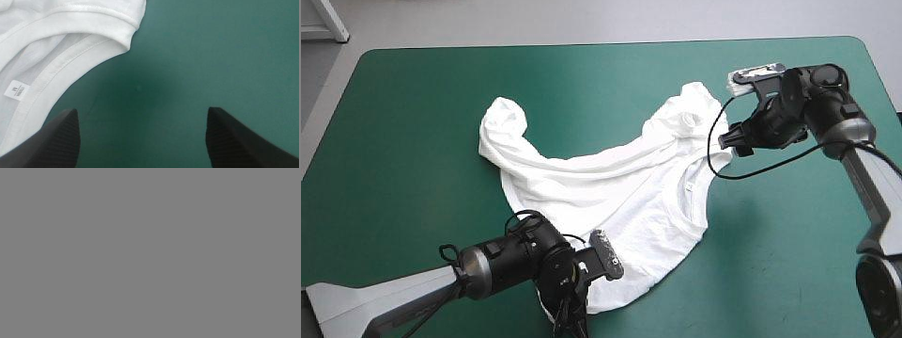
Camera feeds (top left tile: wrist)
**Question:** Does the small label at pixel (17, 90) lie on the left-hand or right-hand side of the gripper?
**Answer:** left

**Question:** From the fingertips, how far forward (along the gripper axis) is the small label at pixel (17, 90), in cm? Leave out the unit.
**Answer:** 10

